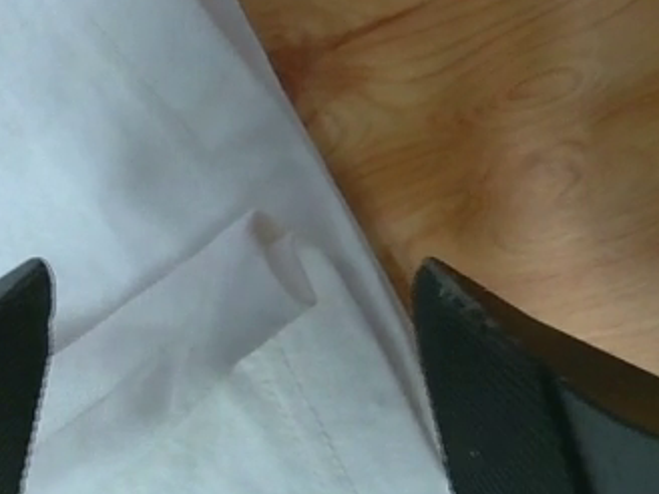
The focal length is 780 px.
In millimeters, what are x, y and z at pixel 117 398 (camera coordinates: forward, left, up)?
(170, 47, -33)

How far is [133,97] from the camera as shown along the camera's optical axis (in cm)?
15.4

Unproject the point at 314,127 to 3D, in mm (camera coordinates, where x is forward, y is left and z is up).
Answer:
(158, 3, 24)

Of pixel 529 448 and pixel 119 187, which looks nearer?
pixel 529 448

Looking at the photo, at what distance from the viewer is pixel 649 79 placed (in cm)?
14.8

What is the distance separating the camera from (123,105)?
15.6 centimetres

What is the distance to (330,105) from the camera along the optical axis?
15.6 centimetres

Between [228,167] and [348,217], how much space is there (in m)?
0.027

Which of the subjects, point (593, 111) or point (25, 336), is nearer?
point (25, 336)

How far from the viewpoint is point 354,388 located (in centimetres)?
17.5

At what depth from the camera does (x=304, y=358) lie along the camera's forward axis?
17.4cm

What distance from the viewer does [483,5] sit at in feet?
0.480

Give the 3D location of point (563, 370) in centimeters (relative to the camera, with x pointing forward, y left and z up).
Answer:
(9.5, -2.7, -1.4)

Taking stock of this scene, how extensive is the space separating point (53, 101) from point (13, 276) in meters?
0.045

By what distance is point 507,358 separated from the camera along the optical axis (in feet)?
0.344

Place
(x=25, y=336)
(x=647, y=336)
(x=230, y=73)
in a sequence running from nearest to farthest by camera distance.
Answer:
(x=25, y=336) → (x=230, y=73) → (x=647, y=336)

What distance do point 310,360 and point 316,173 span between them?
0.043 metres

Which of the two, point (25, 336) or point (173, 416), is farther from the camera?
point (173, 416)

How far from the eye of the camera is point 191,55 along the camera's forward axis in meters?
0.144

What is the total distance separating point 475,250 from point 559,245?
0.016 m

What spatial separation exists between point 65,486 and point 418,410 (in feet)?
0.285

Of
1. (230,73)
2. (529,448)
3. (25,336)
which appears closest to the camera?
(529,448)

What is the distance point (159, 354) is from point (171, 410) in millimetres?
14
